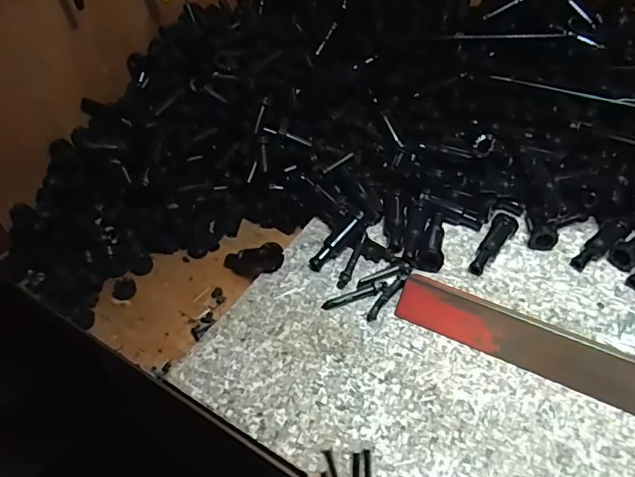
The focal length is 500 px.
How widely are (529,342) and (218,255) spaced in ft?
1.005

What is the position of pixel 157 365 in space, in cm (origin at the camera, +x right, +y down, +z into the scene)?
(-13.5, 10.8, 43.3)

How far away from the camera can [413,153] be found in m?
0.561

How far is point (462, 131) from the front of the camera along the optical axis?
1.814ft

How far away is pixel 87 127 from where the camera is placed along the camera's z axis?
553mm

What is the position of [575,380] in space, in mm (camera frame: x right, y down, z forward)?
(191, 105, 365)

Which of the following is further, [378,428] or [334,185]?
[334,185]

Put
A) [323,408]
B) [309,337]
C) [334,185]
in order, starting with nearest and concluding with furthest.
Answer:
[323,408] → [309,337] → [334,185]

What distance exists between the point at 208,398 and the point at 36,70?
0.347m

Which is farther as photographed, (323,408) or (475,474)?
(323,408)

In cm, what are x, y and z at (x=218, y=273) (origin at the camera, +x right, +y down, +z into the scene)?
(-9.8, 3.5, 50.3)

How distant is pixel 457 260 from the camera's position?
463 millimetres

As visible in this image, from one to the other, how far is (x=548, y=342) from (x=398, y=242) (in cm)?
15.7

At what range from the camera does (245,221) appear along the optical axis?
1.810 ft

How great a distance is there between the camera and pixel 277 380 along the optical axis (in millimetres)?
389

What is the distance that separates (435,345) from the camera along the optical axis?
0.400 meters

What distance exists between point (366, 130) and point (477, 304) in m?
0.247

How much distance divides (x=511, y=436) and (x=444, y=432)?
4.6 cm

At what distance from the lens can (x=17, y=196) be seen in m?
0.517

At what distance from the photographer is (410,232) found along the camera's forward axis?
1.544 ft

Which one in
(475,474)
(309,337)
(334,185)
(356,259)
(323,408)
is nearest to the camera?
(475,474)

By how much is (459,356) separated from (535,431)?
0.074 m

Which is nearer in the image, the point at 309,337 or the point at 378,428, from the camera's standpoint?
the point at 378,428
